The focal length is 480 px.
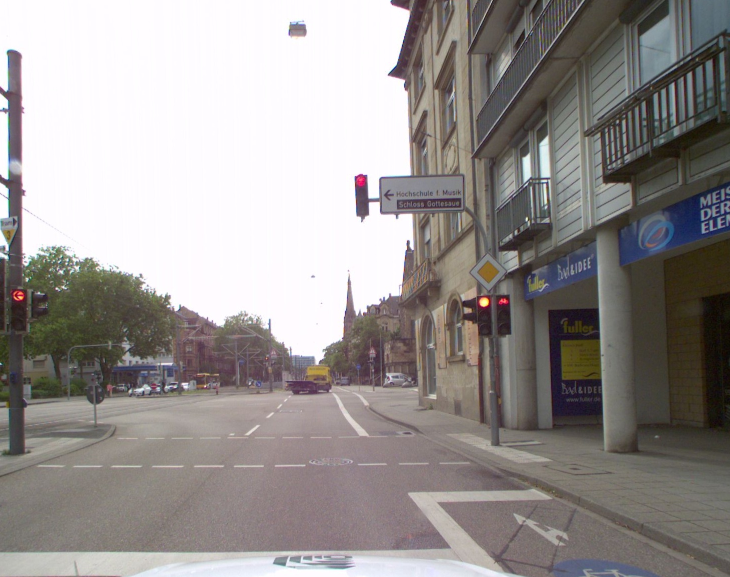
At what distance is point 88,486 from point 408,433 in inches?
324

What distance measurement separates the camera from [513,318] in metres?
12.9

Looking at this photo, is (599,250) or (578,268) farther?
(578,268)

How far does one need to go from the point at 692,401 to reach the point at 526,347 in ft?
12.8

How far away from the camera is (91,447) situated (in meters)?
9.41

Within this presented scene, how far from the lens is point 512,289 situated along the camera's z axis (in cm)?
1300

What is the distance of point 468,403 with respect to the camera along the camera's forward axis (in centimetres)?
1497

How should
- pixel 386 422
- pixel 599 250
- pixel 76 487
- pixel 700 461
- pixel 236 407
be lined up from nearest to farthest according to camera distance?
pixel 76 487 → pixel 700 461 → pixel 599 250 → pixel 386 422 → pixel 236 407

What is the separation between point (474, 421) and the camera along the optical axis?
1371 cm

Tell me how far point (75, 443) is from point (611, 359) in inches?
437

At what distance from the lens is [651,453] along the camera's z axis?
8.29m

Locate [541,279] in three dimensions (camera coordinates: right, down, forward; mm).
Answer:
(3935, -119, 11867)

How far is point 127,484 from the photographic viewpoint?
6.18 meters

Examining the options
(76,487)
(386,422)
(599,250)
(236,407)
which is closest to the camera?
(76,487)

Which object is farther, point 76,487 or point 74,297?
point 74,297

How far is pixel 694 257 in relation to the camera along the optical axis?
12.5 meters

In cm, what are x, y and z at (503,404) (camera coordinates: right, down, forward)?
(353, 302, 1281)

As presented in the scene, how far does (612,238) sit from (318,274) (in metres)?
29.5

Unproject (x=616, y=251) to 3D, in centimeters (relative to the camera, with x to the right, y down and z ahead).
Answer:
(426, -54, 923)

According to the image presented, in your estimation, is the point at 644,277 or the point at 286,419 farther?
the point at 286,419

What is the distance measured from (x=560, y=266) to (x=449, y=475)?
589 centimetres

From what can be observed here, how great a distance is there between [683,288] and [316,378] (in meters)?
38.4

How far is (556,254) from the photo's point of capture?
11984 millimetres
